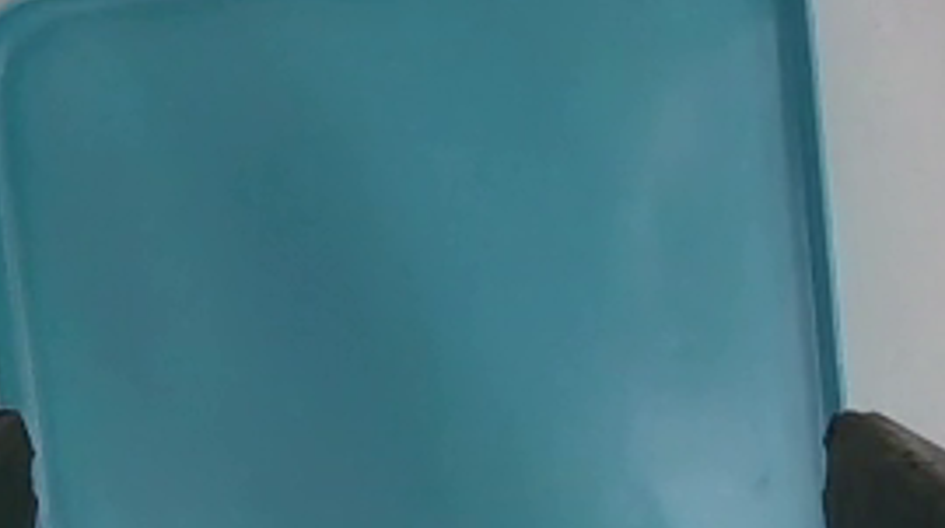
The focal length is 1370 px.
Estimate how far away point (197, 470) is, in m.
0.31
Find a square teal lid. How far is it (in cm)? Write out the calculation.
Location: (407, 260)
Edges: (1, 398), (830, 321)
Apparent size = sqrt((830 - 1)^2 + (398 - 321)^2) = 833 px
Real size ≈ 18.7 cm
Depth = focal length * real size / apparent size = 1370 * 18.7 / 833 = 30.8 cm
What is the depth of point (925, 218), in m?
0.29
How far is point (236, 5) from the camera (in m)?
0.30
